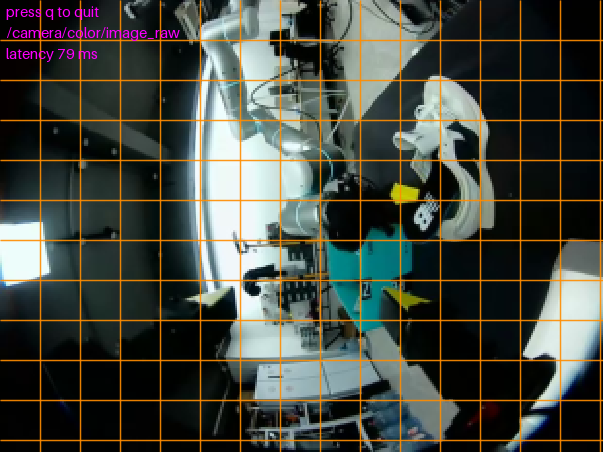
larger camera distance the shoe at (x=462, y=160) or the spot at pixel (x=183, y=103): the spot at pixel (x=183, y=103)
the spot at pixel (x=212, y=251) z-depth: 3.27m
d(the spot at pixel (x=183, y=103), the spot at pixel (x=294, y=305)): 4.13m
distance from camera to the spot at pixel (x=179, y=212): 2.86m
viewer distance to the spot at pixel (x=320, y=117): 3.28m
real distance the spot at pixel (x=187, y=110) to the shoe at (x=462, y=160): 3.88m
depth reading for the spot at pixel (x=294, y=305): 3.05m
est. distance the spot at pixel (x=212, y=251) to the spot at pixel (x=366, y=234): 3.47m
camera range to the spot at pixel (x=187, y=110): 2.67m
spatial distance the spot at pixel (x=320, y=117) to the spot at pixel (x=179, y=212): 3.01m
